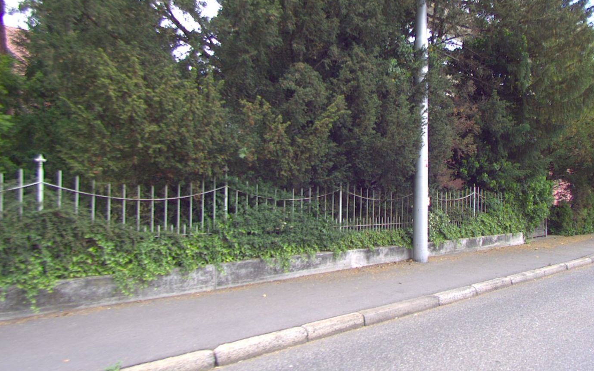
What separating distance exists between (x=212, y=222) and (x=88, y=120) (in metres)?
2.02

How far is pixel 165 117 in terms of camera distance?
5.51 metres

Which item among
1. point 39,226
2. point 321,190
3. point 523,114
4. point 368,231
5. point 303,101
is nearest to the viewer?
point 39,226

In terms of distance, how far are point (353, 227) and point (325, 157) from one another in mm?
1553

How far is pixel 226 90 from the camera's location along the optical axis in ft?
21.6

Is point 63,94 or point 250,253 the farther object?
point 250,253

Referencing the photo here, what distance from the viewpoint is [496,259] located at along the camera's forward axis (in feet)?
28.5

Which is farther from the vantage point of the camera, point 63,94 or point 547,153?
point 547,153

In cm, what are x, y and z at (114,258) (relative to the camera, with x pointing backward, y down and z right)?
(-528, 84, -218)

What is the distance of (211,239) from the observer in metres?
6.08

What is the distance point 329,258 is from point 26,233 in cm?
426

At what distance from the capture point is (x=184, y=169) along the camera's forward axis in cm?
579

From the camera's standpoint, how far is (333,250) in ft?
23.9

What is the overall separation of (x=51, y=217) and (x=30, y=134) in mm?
2644

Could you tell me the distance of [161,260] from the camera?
5616mm

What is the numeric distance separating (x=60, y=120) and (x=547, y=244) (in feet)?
36.7

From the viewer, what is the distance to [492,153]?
11.2 metres

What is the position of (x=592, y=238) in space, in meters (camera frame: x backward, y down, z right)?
(-12.52, 1.56, 9.12)

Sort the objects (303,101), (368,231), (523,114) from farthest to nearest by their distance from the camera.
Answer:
(523,114) → (368,231) → (303,101)

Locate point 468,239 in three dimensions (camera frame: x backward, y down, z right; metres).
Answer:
(-9.73, 1.22, 4.02)

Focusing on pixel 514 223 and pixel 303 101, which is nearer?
pixel 303 101

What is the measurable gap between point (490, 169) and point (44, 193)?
9802mm

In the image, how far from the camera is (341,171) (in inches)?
288
